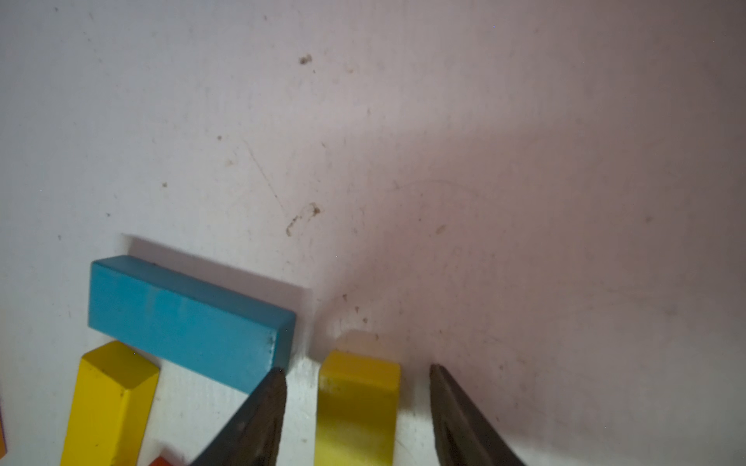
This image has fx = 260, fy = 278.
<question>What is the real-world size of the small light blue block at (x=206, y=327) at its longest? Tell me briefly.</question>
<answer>Roughly 3.5 in at its longest.</answer>
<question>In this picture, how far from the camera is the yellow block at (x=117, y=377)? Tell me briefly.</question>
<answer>Roughly 4.6 in.</answer>
